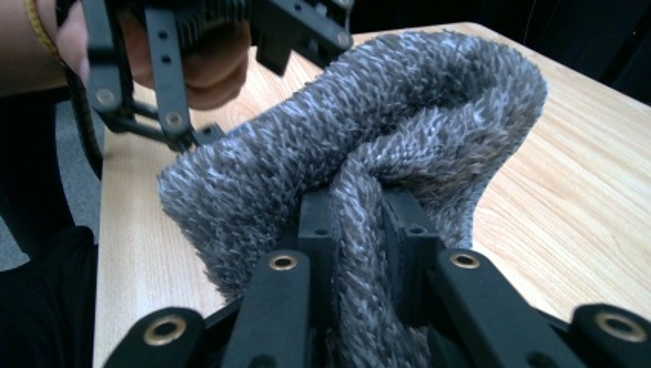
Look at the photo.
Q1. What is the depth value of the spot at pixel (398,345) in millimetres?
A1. roughly 75 millimetres

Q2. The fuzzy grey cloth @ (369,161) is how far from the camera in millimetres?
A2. roughly 89 millimetres

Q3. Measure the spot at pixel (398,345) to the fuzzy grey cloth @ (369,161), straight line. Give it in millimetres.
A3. roughly 45 millimetres

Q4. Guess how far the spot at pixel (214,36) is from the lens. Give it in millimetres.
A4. roughly 162 millimetres

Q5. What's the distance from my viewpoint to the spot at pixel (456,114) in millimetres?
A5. roughly 90 millimetres

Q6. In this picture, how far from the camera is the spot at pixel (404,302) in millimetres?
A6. roughly 76 millimetres

